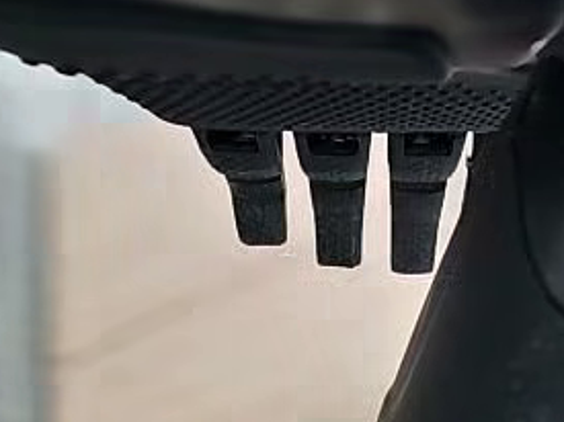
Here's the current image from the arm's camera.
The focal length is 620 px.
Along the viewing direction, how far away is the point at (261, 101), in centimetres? 8.9 centimetres.
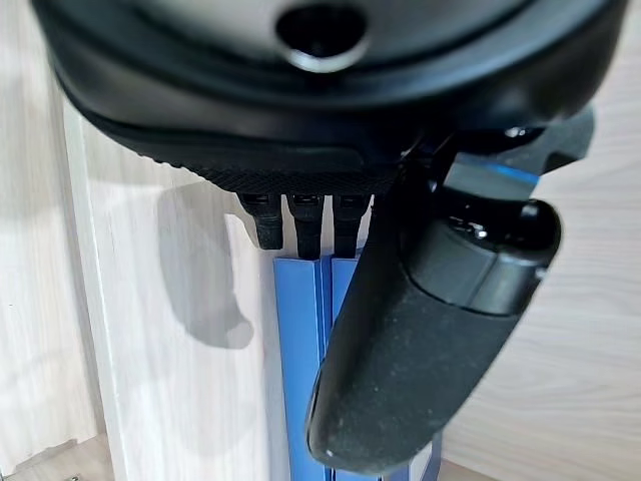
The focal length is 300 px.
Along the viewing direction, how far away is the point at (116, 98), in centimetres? 5.2 centimetres.
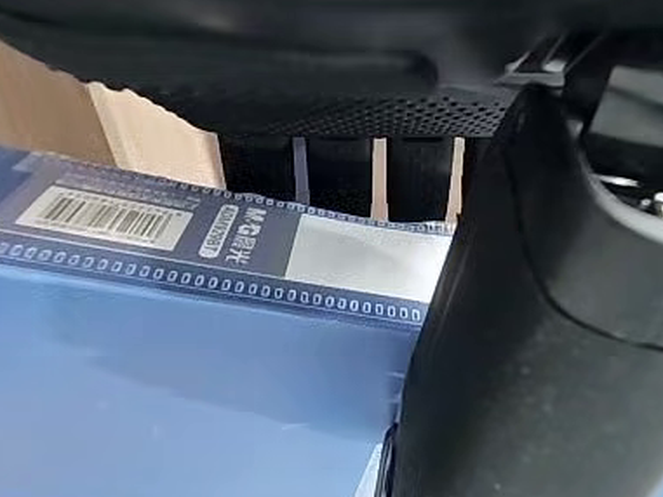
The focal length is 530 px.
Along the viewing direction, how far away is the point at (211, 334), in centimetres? 11.1 centimetres.
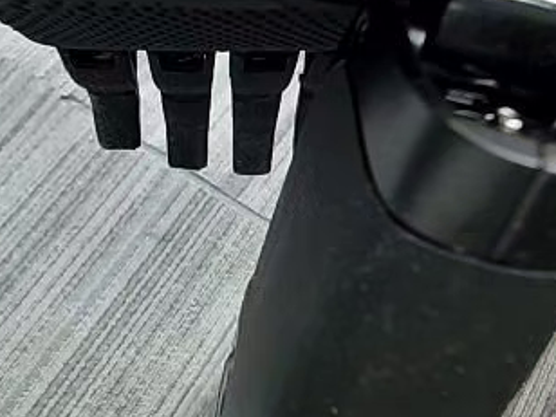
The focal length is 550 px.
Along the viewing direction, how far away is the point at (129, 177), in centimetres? 56.1 centimetres.
